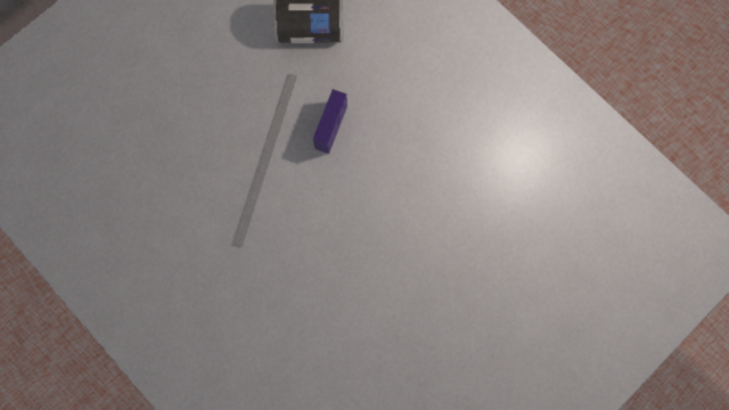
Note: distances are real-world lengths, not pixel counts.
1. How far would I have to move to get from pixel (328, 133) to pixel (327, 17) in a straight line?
0.186 metres
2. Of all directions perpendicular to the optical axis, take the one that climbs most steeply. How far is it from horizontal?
12°
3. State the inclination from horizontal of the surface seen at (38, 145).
0°
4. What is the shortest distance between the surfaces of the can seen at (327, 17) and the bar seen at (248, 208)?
0.049 metres
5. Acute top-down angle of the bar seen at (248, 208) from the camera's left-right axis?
74°
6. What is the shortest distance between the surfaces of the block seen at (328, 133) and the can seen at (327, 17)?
0.089 metres
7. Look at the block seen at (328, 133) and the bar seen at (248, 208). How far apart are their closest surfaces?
0.064 metres
